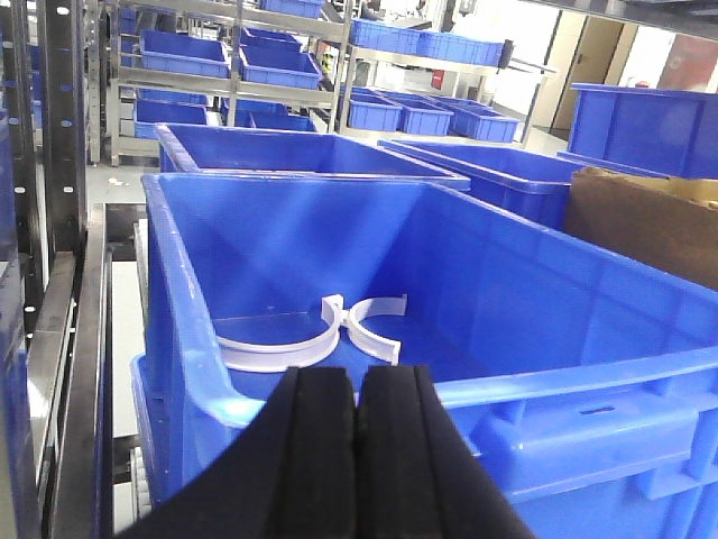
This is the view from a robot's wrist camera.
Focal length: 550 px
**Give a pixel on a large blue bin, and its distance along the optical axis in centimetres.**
(x=561, y=384), 23 cm

